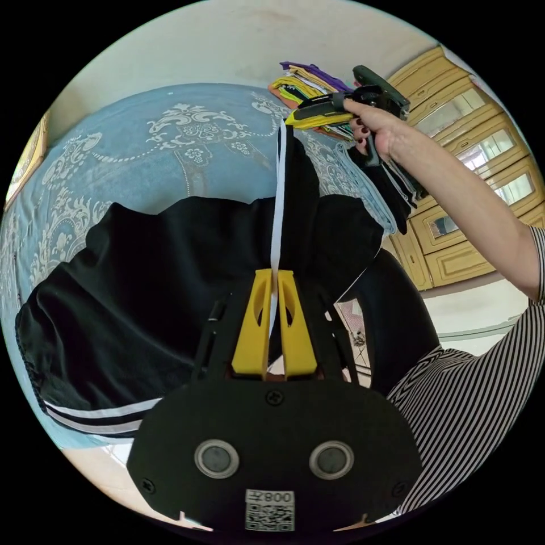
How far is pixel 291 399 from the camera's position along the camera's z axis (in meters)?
0.046

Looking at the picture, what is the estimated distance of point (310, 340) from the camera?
73 millimetres

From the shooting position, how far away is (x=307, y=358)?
66 millimetres

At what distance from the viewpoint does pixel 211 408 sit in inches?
1.66

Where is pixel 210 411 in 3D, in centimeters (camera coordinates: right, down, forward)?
(-2.3, 4.7, 4.1)

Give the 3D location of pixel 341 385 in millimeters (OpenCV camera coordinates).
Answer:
(25, 41, 50)

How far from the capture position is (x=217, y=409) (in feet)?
0.138

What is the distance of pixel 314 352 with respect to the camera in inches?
2.68

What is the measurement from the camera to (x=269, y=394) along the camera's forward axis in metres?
0.048

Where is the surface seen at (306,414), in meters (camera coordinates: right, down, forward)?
(0.011, 0.047, 0.042)

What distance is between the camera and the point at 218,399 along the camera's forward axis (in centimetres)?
4.5

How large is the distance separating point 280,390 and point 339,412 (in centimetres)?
2.3

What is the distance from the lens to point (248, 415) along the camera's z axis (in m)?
0.041
